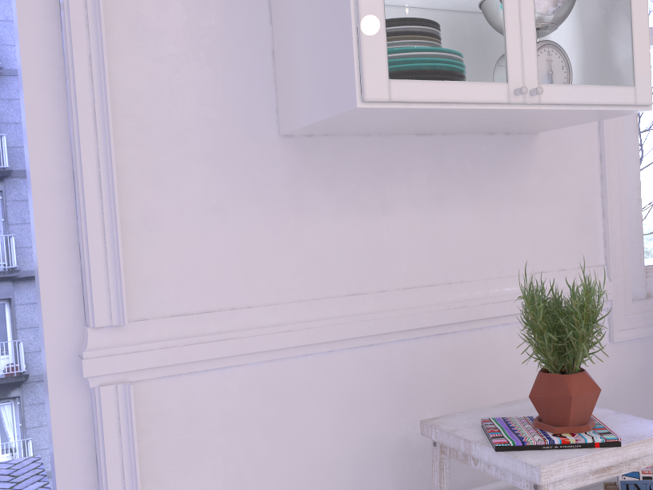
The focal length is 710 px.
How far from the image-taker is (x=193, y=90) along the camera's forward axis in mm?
1628

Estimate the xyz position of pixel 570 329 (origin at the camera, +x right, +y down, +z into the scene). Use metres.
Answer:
(0.50, 0.17, 1.46)

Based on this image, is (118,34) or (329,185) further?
(329,185)

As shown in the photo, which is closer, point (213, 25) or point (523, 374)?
point (213, 25)

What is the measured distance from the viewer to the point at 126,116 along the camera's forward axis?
1560 mm

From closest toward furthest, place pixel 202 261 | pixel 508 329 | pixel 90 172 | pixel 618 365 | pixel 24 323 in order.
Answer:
pixel 90 172 < pixel 202 261 < pixel 508 329 < pixel 618 365 < pixel 24 323

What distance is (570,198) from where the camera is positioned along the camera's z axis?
2.15 metres

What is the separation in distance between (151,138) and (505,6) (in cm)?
82

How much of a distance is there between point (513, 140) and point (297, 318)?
835mm

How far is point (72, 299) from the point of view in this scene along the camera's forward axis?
1.55m

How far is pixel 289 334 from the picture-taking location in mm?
1712

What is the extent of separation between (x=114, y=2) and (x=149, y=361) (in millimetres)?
793

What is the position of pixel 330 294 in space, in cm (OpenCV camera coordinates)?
(1, 12, 179)

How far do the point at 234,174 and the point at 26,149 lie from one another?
467mm

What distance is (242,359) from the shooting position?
5.48 ft

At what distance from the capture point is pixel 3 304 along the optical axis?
14.7ft

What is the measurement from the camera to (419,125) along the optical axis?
1.72 meters

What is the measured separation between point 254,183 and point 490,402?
0.93 meters

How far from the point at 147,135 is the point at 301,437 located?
2.67ft

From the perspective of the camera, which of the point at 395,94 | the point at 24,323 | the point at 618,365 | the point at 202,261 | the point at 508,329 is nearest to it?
the point at 395,94

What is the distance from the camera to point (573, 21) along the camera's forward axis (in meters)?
1.62

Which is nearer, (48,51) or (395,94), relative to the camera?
(395,94)

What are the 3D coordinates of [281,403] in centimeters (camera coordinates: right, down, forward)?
(-11, 39, 173)
